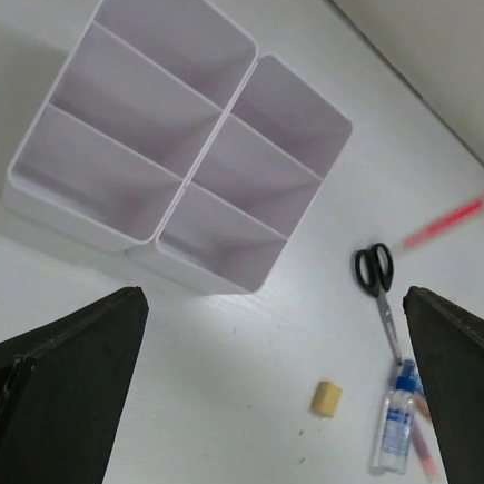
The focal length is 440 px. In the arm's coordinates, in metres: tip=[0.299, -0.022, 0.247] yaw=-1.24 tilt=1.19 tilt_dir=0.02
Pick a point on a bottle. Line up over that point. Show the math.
Bottle: pixel (394, 448)
Spot straight below the gripper: (96, 319)
Error right in the picture ≈ 0.326 m
Error up in the picture ≈ -0.140 m
Picture right, in the arm's axes = (cos(yaw), sin(yaw)) = (cos(-1.24), sin(-1.24)) = (0.325, -0.946)
Picture up, in the arm's axes = (-sin(yaw), cos(yaw)) = (0.946, 0.325)
Move = error right · picture right + error up · picture up = 0.326 · (0.325, -0.946) + (-0.140) · (0.946, 0.325) = (-0.026, -0.354) m
Target = tip + move = (0.299, -0.022) + (-0.026, -0.354) = (0.273, -0.376) m
Length of the move = √((-0.026)² + (-0.354)²) = 0.355 m
Lined up before the move (within 0.02 m)? 0.355 ≥ 0.02, so no
